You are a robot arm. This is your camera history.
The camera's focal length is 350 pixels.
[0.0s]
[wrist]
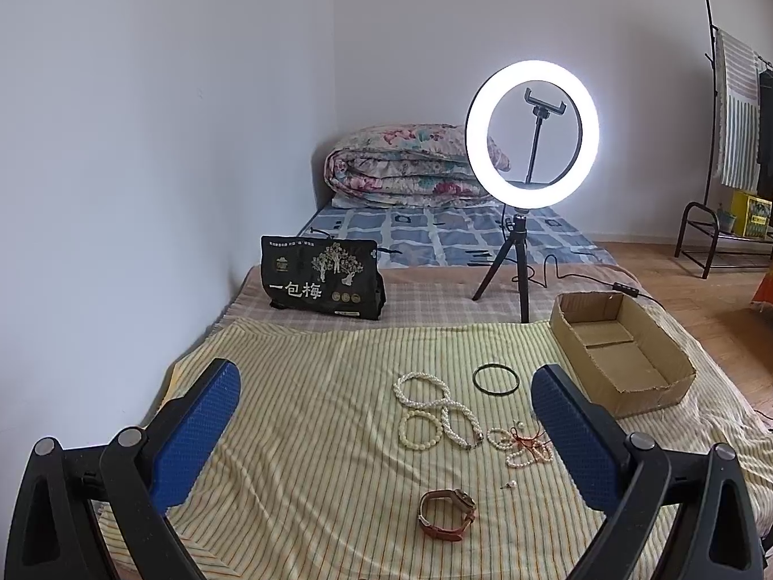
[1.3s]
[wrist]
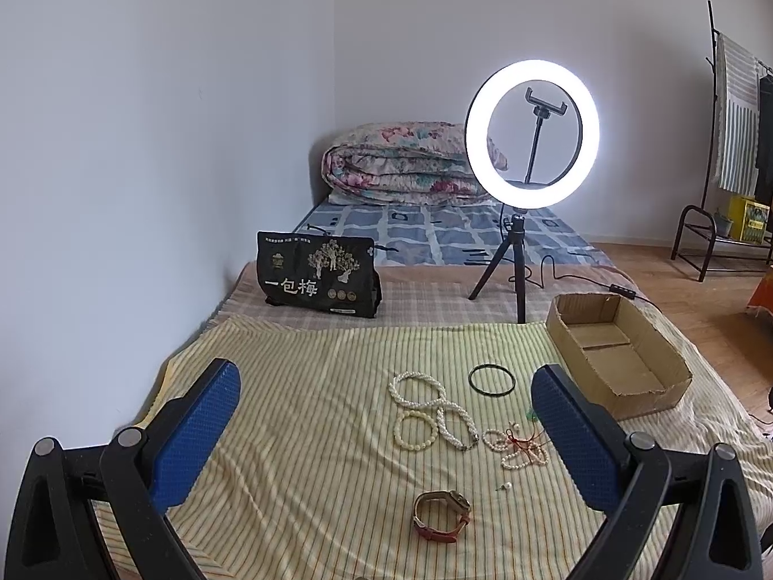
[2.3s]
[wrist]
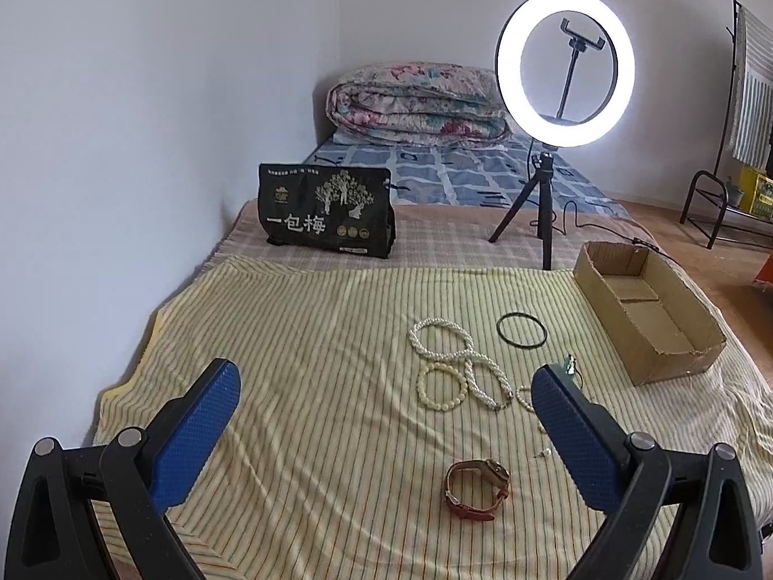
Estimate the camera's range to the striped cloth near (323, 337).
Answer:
About 423 millimeters
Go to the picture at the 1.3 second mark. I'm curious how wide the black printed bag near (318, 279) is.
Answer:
About 150 millimeters
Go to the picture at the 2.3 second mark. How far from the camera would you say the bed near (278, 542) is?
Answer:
About 213 millimeters
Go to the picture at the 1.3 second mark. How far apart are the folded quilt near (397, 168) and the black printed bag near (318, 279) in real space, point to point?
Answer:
About 847 millimeters
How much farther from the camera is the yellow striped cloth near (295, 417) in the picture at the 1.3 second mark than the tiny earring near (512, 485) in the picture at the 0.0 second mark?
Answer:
105 millimeters
